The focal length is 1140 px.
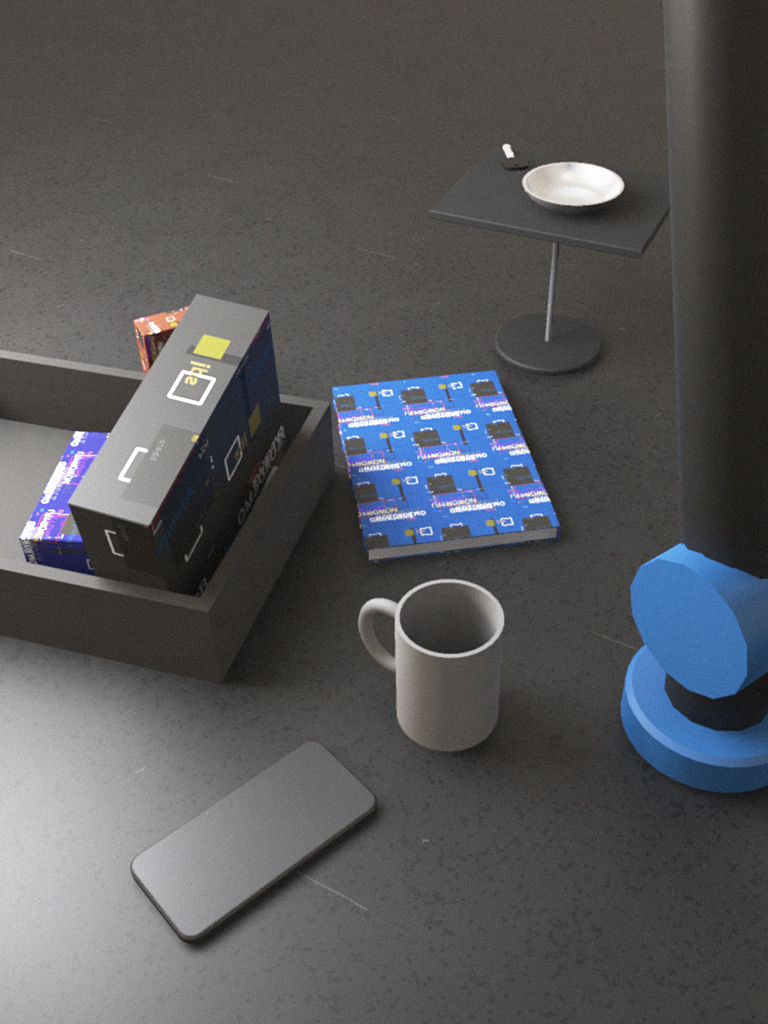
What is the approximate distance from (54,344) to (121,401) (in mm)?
212

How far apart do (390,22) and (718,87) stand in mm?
1580

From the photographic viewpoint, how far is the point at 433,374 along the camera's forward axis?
3.721 ft

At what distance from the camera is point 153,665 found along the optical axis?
2.754ft

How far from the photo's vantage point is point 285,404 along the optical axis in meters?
0.972

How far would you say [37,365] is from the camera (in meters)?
1.028

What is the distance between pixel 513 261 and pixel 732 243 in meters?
0.754

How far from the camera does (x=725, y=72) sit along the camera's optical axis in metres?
0.531

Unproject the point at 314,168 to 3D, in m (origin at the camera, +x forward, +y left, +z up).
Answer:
(1.515, 0.092, 0.457)

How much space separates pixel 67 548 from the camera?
33.22 inches

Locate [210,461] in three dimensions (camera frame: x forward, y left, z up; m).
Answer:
(0.812, 0.124, 0.036)

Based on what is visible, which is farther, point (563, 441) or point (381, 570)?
point (563, 441)

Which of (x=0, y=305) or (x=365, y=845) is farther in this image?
(x=0, y=305)

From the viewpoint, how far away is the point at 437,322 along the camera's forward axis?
3.968 feet

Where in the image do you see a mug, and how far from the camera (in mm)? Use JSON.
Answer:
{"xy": [437, 682], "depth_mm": 736}

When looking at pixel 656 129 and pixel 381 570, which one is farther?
pixel 656 129

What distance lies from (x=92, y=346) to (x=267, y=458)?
13.79 inches

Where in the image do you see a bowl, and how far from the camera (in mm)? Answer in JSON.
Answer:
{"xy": [572, 187], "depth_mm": 1063}

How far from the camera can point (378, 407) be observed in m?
1.067
